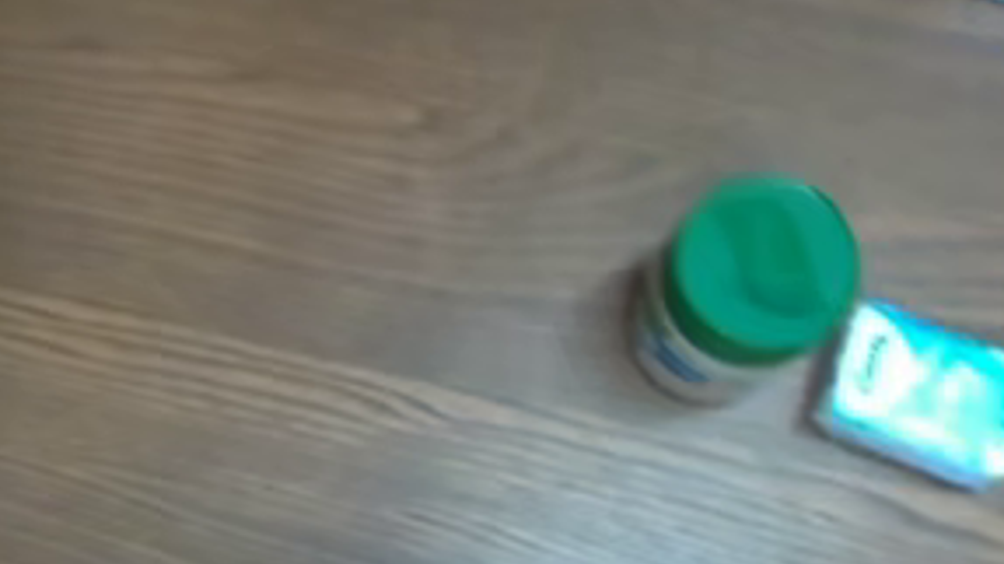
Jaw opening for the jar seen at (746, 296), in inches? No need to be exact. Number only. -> 2
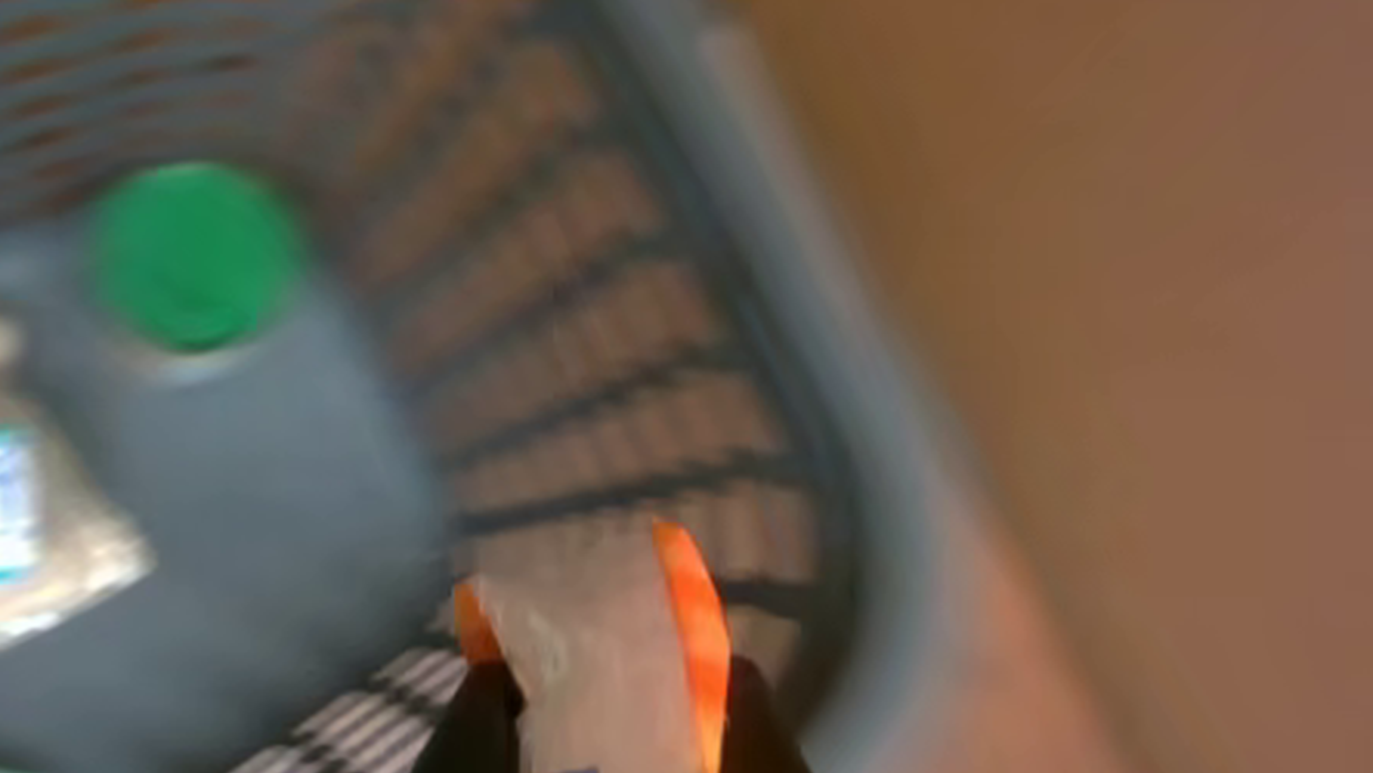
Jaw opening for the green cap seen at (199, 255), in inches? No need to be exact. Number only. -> 3
